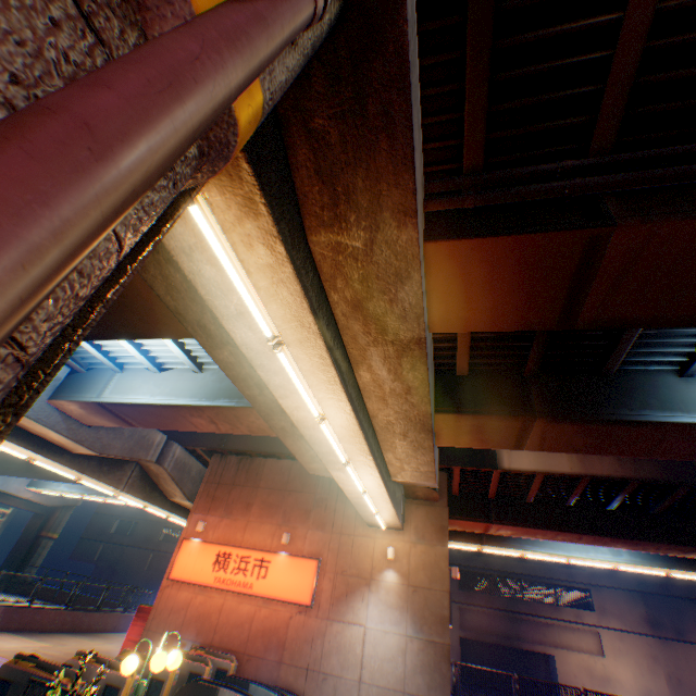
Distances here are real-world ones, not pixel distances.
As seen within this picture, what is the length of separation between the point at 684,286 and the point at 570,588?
1523 inches

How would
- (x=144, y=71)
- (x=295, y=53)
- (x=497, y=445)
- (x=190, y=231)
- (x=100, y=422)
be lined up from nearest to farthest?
(x=144, y=71)
(x=295, y=53)
(x=190, y=231)
(x=497, y=445)
(x=100, y=422)

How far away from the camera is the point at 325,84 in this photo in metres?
3.52

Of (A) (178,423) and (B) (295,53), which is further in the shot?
(A) (178,423)

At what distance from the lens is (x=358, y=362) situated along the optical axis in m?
6.57

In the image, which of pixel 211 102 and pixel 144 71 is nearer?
pixel 144 71

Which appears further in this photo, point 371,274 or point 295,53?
point 371,274

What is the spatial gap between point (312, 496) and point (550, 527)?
11406 mm

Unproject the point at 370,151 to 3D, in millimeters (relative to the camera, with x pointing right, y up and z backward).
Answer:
(243, 2139, -3793)

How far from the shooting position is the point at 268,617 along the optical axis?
543 inches

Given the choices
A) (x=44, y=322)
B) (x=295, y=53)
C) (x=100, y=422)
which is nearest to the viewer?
(x=44, y=322)

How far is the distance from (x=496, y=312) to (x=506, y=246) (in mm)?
1399

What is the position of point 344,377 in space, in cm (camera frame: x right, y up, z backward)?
(-7, -53, -620)

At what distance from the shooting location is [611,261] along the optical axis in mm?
5043

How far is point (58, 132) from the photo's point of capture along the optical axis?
54 centimetres

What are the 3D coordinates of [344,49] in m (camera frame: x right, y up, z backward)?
(-0.04, 2.85, -3.32)

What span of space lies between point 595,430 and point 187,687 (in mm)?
12803

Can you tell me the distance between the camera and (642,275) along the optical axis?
16.9 feet

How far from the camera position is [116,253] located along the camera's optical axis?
106 centimetres

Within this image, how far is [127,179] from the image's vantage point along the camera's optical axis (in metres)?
0.64

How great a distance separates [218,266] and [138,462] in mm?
18533

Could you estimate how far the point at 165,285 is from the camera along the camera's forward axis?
5684mm

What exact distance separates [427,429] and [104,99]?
837 cm
